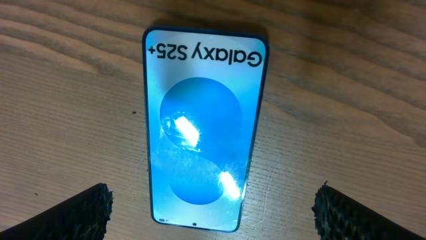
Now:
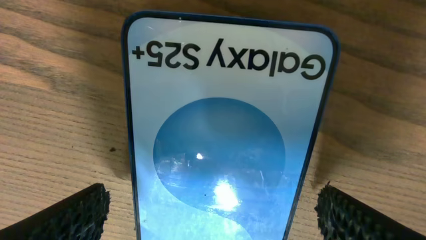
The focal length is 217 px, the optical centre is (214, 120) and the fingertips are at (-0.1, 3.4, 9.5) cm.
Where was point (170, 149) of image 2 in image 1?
[170, 111]
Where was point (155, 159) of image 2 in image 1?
[161, 118]
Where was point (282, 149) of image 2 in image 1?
[239, 111]
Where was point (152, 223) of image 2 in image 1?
[159, 162]
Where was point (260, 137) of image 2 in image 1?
[225, 103]
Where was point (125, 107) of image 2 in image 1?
[143, 84]
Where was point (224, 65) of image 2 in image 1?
[201, 57]
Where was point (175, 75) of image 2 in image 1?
[173, 63]
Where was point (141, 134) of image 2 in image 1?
[152, 102]
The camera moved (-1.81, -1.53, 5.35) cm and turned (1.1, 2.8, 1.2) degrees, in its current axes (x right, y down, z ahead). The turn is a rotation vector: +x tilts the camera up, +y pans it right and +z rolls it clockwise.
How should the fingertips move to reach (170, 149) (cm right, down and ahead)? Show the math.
Match in image 1: (170, 111)
Lens distortion: small
With the camera's turn undone = (170, 111) rotated by (-1.1, -2.8, -1.2) degrees = (159, 116)
Disparity in y = 116 - 149 = -33 px
Pixels from centre = 116 - 120 = -4 px
Depth = (focal length * move down - pixels from centre * move ahead) / disparity = (217 * (-1.53) - (-4) * 5.35) / (-33) = (-332.01 - (-21.4)) / (-33) = -310.61 / (-33) = 9.4 cm
Right of the camera = (x - centre x) * depth / focal length = (170 - 214) * 9.4 / 217 = -1.9 cm
Down from the camera = (y - centre y) * depth / focal length = (149 - 120) * 9.4 / 217 = 1.3 cm
From the fingertips = (right, down, depth) - fingertips = (-1.9, 1.3, 9.4) - (-0.1, 3.4, 9.5) = (-1.8, -2.1, -0.1) cm
Between the fingers? no
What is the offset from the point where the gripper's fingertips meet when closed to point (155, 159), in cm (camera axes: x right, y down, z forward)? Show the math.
Match in image 1: (161, 118)
Lens distortion: small
With the camera's turn undone = (161, 118) rotated by (-1.1, -2.8, -1.2) degrees = (150, 123)
Disparity in y = 123 - 159 = -36 px
Pixels from centre = 123 - 120 = 3 px
Depth = (focal length * move down - pixels from centre * move ahead) / disparity = (217 * (-1.53) - 3 * 5.35) / (-36) = (-332.01 - 16.05) / (-36) = -348.06 / (-36) = 9.7 cm
Right of the camera = (x - centre x) * depth / focal length = (155 - 214) * 9.7 / 217 = -2.6 cm
Down from the camera = (y - centre y) * depth / focal length = (159 - 120) * 9.7 / 217 = 1.7 cm
From the fingertips = (right, down, depth) - fingertips = (-2.6, 1.7, 9.7) - (-0.1, 3.4, 9.5) = (-2.5, -1.7, 0.2) cm
Between the fingers? maybe
